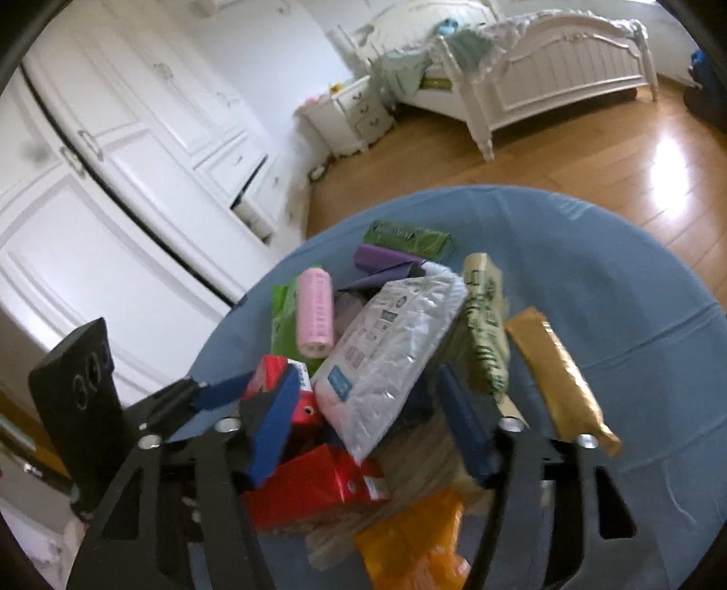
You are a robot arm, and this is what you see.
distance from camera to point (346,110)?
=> Around 1955 mm.
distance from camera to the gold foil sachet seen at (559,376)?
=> Around 125 mm.
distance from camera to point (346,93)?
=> Around 1887 mm.
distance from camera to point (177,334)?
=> Around 583 mm.
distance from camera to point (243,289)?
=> Around 841 mm.
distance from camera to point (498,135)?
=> Around 1345 mm.
